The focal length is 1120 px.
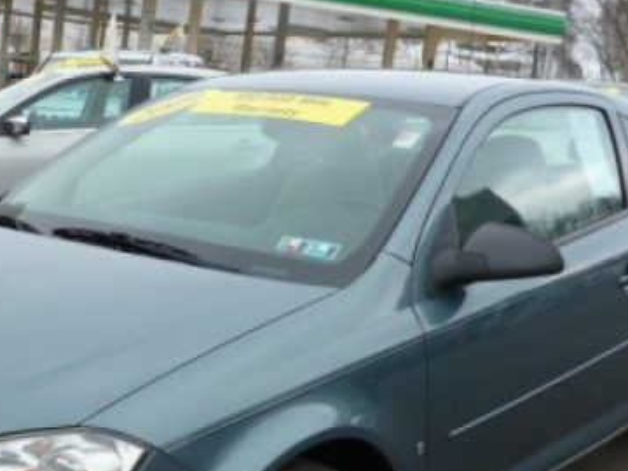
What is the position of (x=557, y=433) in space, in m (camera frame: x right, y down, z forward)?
(0.78, 0.64, 3.70)

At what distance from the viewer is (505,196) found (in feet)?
11.8

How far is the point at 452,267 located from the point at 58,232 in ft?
3.93

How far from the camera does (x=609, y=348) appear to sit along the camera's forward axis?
12.9 feet

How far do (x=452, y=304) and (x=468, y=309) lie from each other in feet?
0.23

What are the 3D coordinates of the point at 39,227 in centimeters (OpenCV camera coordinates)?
(-86, -3, 345)

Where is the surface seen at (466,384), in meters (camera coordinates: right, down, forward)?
(0.42, 0.41, 3.14)

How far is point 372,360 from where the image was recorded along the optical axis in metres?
2.80

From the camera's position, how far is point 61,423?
2.26 meters

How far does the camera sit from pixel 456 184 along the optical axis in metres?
3.33

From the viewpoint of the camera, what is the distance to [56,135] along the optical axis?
817 cm

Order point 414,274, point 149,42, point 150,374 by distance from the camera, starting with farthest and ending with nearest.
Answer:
point 149,42
point 414,274
point 150,374

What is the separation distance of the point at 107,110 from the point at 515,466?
5696mm

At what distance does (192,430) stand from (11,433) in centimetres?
38

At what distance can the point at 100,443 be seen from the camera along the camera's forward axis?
2248 millimetres

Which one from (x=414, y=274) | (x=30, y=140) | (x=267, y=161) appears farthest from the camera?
(x=30, y=140)

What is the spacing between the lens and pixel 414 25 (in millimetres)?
31821

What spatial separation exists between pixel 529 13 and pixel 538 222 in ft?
88.7

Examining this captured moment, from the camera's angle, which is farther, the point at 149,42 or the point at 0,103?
the point at 149,42

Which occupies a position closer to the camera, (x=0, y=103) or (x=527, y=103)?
(x=527, y=103)

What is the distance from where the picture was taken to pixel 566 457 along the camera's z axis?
378 cm

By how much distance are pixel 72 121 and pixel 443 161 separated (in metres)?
5.49

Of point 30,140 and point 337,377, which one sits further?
point 30,140
